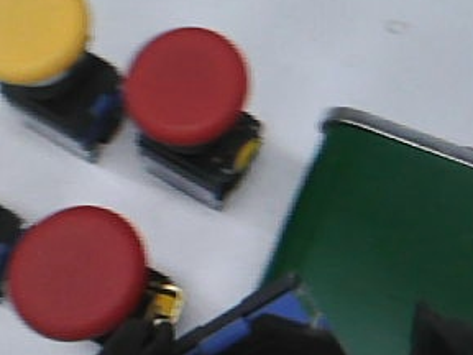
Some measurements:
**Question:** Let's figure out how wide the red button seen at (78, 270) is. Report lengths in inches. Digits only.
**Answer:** 1.5

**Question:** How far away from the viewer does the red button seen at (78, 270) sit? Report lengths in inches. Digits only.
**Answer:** 8.7

